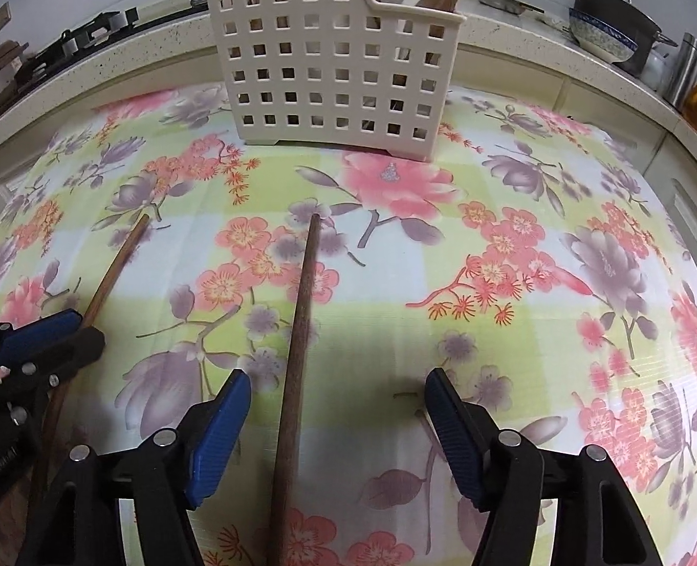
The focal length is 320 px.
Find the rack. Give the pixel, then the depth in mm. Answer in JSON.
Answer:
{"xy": [337, 57], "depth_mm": 148}

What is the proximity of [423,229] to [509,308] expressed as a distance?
63mm

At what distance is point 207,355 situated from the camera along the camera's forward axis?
12.8 centimetres

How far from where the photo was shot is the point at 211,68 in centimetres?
27.1

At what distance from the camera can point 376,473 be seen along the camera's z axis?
10.4cm

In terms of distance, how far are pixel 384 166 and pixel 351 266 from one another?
0.284ft

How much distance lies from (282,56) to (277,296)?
0.143 meters

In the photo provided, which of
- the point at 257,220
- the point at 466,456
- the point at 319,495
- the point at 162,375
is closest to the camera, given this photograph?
the point at 466,456

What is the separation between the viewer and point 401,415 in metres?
0.117

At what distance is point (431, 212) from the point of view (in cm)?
17.8

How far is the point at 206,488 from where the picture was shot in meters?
0.063

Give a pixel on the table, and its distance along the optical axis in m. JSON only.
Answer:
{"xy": [567, 318], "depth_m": 0.143}

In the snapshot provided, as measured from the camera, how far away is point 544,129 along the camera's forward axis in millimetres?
263

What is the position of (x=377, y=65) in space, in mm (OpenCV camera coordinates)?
(18, -125, 150)

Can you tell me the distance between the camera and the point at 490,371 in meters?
0.127

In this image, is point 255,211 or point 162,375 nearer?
point 162,375

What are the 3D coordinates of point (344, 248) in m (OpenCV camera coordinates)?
(-0.002, -0.018, 0.161)

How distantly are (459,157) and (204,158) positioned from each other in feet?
0.624

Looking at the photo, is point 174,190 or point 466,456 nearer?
point 466,456
